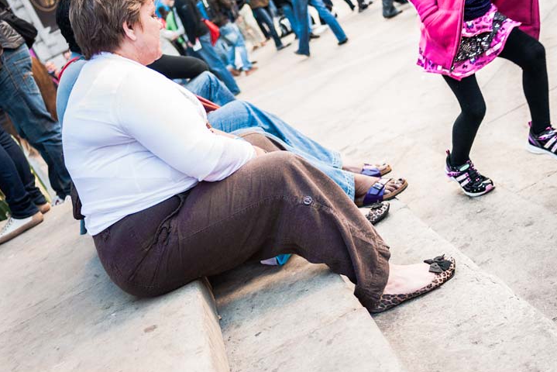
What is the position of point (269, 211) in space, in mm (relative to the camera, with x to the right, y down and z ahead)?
(-31, 93, 2145)

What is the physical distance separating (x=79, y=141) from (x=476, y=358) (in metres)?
1.54

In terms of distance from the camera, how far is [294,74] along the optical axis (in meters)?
8.89

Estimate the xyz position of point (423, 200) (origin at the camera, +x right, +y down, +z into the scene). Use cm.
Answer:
(82, 8, 334)

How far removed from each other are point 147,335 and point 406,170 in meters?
2.17

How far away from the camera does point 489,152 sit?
363 centimetres

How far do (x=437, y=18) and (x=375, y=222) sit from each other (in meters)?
1.03

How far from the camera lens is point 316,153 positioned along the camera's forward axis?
3248 mm

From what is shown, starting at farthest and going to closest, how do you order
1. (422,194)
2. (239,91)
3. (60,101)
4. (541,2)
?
(239,91)
(541,2)
(422,194)
(60,101)

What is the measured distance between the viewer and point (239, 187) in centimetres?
214

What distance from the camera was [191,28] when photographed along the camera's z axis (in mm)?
9396

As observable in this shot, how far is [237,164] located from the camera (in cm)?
219

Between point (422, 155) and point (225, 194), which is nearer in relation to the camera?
point (225, 194)

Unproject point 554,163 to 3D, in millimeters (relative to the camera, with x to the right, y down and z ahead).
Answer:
(1517, -122, 3241)

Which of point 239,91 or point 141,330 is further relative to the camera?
point 239,91

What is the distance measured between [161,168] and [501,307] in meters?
1.30

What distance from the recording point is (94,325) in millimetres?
2305

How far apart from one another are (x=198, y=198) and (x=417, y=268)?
0.92m

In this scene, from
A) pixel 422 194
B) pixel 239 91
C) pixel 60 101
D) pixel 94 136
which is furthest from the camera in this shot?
pixel 239 91

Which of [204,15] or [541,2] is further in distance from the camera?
[204,15]

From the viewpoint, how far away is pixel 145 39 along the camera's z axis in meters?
2.24

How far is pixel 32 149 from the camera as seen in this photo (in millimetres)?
7775

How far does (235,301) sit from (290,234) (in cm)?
43
